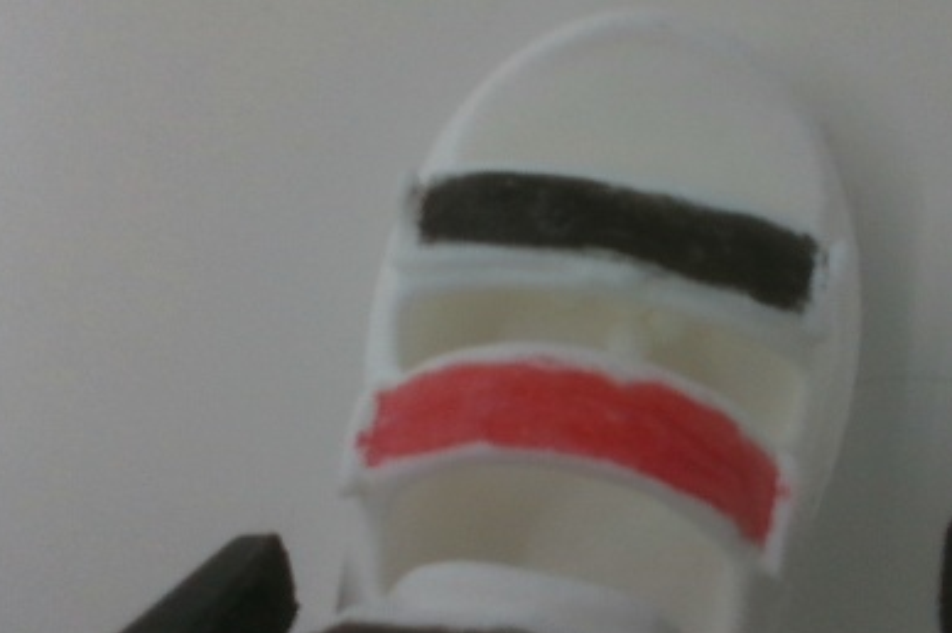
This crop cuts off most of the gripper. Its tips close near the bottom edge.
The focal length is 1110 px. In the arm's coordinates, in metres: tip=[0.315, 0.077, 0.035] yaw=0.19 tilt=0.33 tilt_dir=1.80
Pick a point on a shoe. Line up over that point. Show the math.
Shoe: at (607, 393)
Spot straight below the gripper: (631, 611)
Gap right in the picture ≈ -0.002 m
Gap up in the picture ≈ 0.026 m
Picture right, in the arm's axes = (cos(yaw), sin(yaw)) = (cos(0.19), sin(0.19)) = (0.982, 0.189)
Picture up, in the arm's axes = (-sin(yaw), cos(yaw)) = (-0.189, 0.982)
Move = gap right * picture right + gap up * picture up = -0.002 * (0.982, 0.189) + 0.026 * (-0.189, 0.982) = (-0.007, 0.025) m
Goal = tip + move = (0.315, 0.077) + (-0.007, 0.025) = (0.308, 0.102) m
Length of the move = sqrt((-0.007)^2 + 0.025^2) = 0.026 m
Lined up to begin with (within 0.02 m)? 0.026 >= 0.02, so no
